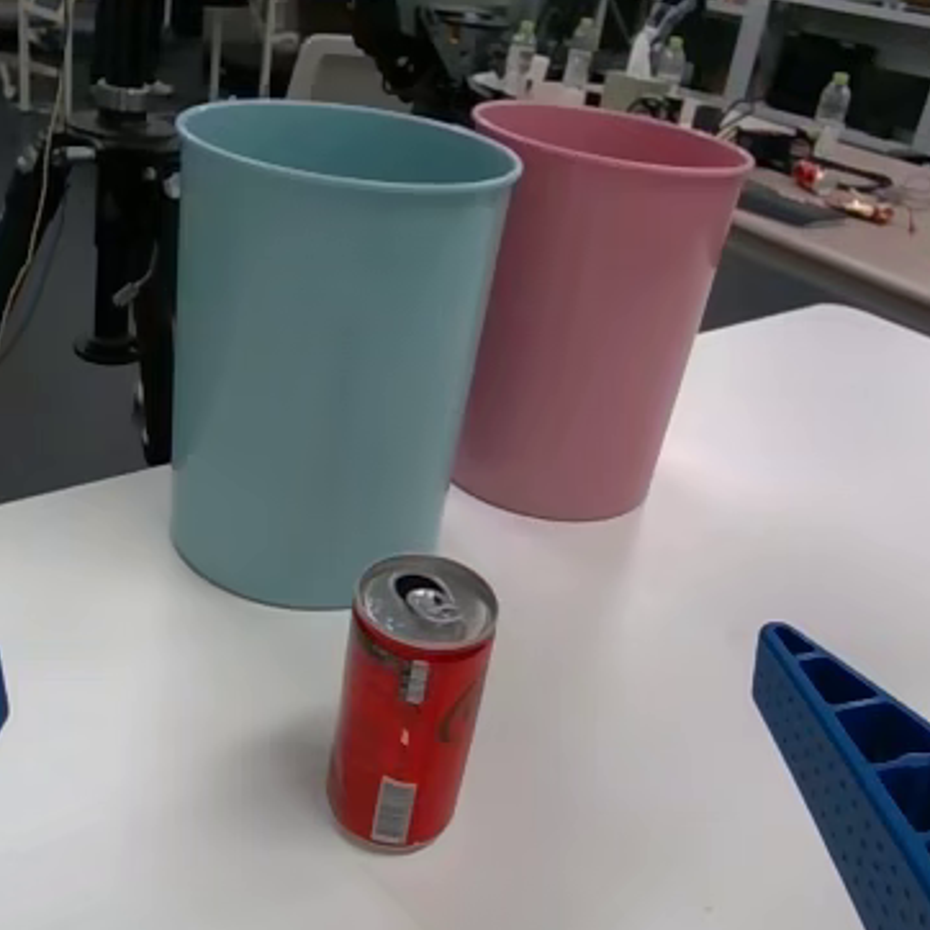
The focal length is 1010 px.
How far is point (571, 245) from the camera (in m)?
0.539
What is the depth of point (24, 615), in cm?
47.5
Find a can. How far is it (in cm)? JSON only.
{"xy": [412, 705], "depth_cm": 34.9}
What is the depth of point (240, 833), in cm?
38.0
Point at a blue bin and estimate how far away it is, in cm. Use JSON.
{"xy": [327, 350], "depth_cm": 44.2}
